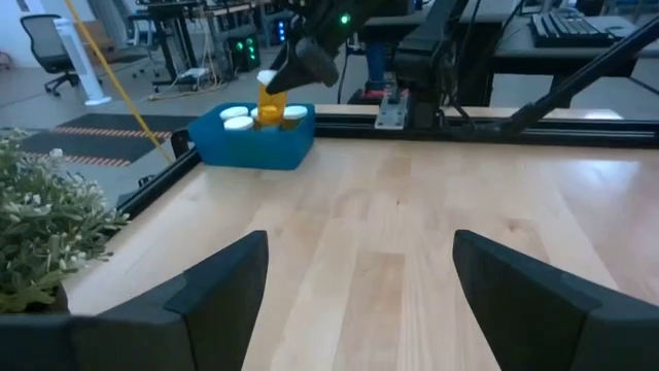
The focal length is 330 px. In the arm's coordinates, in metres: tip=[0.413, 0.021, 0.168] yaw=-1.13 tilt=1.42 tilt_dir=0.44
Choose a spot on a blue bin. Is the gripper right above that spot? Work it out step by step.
Blue bin: pixel (271, 148)
Going straight down, the gripper lands: below the image
Gap right in the image ~ -0.108 m
Gap up in the image ~ 0.380 m
Image right, in the arm's axes = (cos(yaw), sin(yaw)) = (cos(-1.13), sin(-1.13)) = (0.427, -0.904)
Image up, in the arm's axes = (-sin(yaw), cos(yaw)) = (0.904, 0.427)
Move = gap right * image right + gap up * image up = -0.108 * (0.427, -0.904) + 0.380 * (0.904, 0.427) = (0.297, 0.260) m
Target = tip + move = (0.413, 0.021) + (0.297, 0.260) = (0.710, 0.281) m
Distance to move = sqrt(0.297**2 + 0.260**2) = 0.395 m
Lined up (within 0.02 m)? 0.395 >= 0.02, so no
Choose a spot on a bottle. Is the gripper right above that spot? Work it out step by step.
Bottle: pixel (271, 102)
Going straight down, the gripper lands: below the image
Gap right in the image ~ -0.102 m
Gap up in the image ~ 0.402 m
Image right, in the arm's axes = (cos(yaw), sin(yaw)) = (cos(-1.13), sin(-1.13)) = (0.427, -0.904)
Image up, in the arm's axes = (-sin(yaw), cos(yaw)) = (0.904, 0.427)
Move = gap right * image right + gap up * image up = -0.102 * (0.427, -0.904) + 0.402 * (0.904, 0.427) = (0.320, 0.264) m
Target = tip + move = (0.413, 0.021) + (0.320, 0.264) = (0.733, 0.285) m
Distance to move = sqrt(0.320**2 + 0.264**2) = 0.415 m
Lined up (within 0.02 m)? 0.415 >= 0.02, so no
